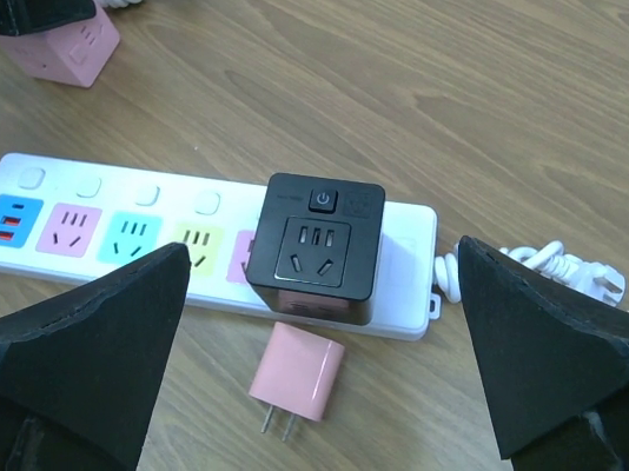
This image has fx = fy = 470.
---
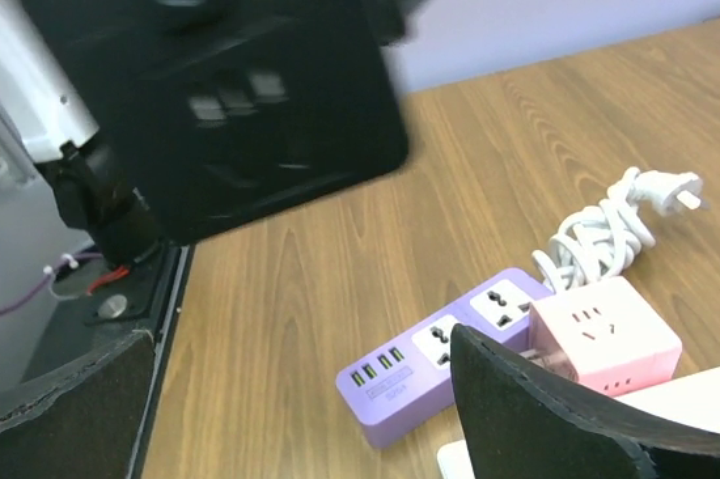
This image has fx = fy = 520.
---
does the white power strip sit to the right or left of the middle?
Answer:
right
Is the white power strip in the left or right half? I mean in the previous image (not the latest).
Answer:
left
